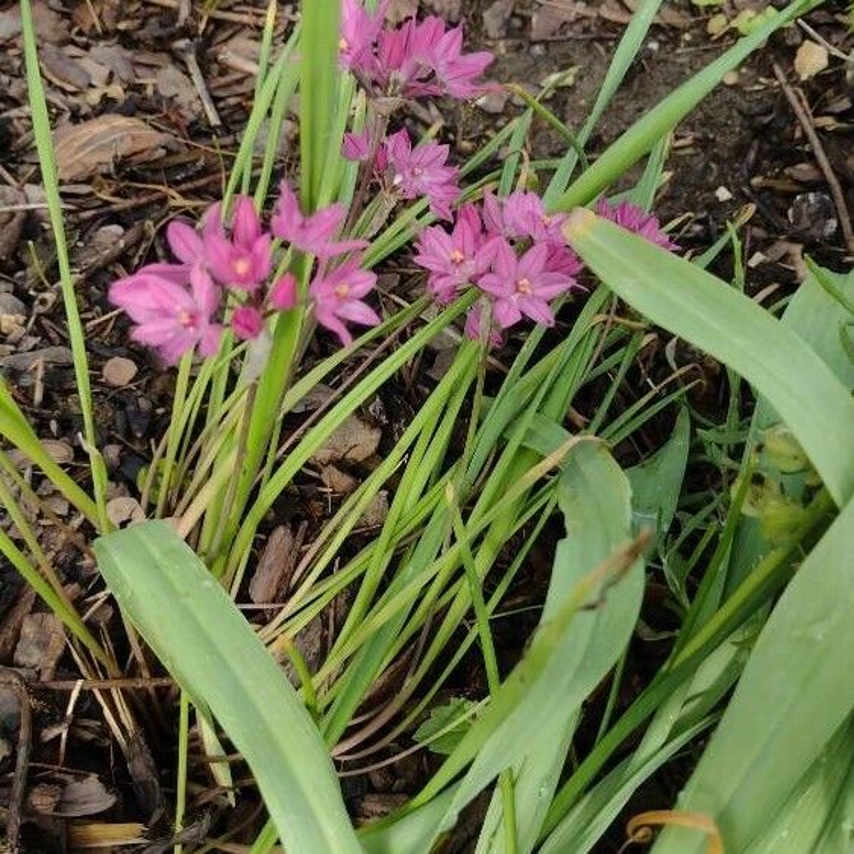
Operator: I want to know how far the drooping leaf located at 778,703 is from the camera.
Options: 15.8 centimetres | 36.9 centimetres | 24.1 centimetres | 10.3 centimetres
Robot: 36.9 centimetres
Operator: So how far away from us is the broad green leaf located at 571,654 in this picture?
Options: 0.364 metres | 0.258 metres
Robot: 0.364 metres
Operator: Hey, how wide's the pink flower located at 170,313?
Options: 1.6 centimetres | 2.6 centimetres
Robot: 2.6 centimetres
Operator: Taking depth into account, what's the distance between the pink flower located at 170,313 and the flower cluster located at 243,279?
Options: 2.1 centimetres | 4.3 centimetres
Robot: 2.1 centimetres
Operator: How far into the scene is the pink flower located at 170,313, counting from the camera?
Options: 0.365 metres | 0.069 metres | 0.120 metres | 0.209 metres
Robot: 0.365 metres
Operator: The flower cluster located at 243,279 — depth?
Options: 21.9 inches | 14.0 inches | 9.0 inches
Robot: 14.0 inches
